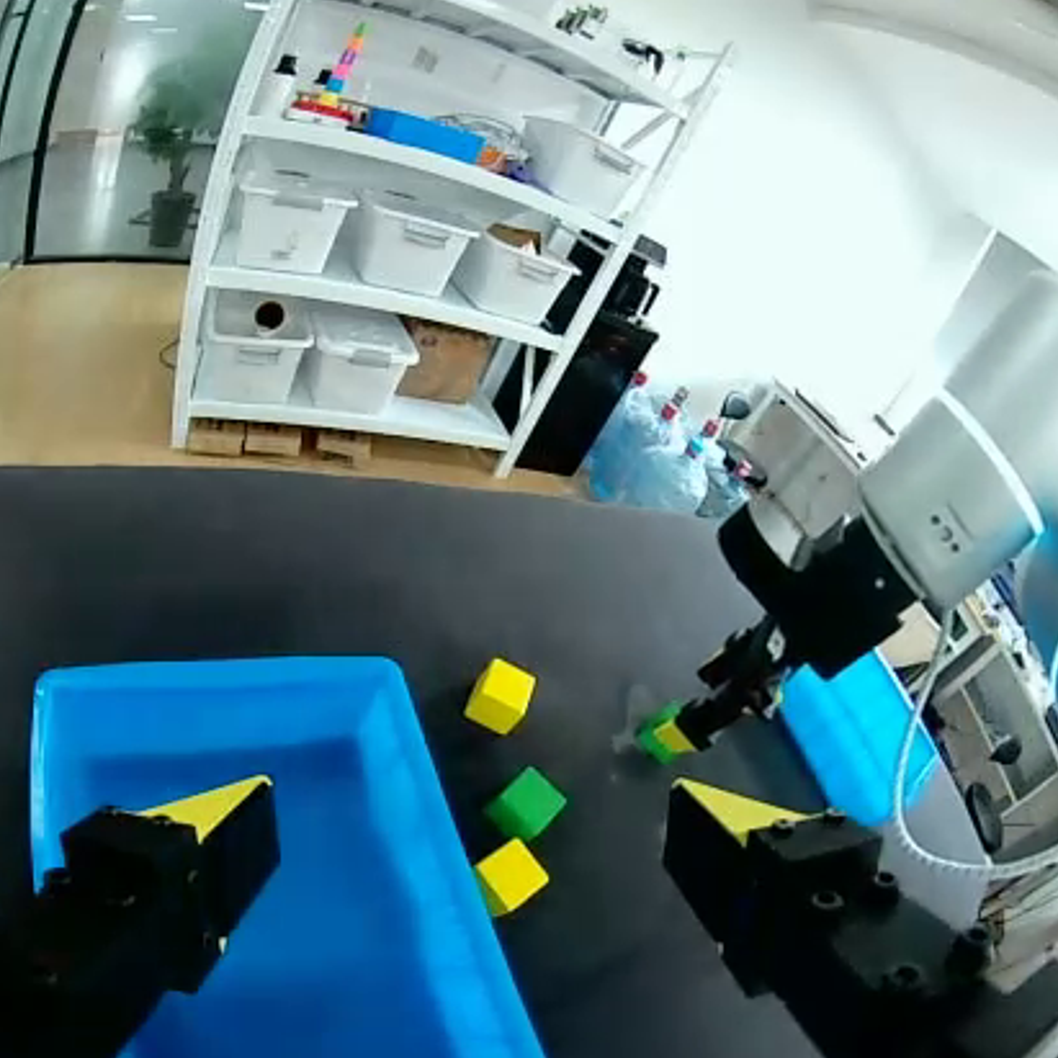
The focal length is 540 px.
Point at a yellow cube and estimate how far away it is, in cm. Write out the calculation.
Location: (500, 701)
Opposite edges: (485, 727), (515, 667)
Apparent span = sqrt((515 - 485)^2 + (727 - 667)^2) = 67 px
Physical span: about 4.1 cm
Distance = focal length * physical span / apparent span = 540 * 4.1 / 67 = 33.0 cm
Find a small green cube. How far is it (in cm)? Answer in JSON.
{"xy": [529, 804], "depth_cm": 27.9}
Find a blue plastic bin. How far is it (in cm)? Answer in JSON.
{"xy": [361, 964], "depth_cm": 21.2}
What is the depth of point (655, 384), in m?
2.392
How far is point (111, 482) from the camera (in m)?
0.337
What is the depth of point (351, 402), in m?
1.487
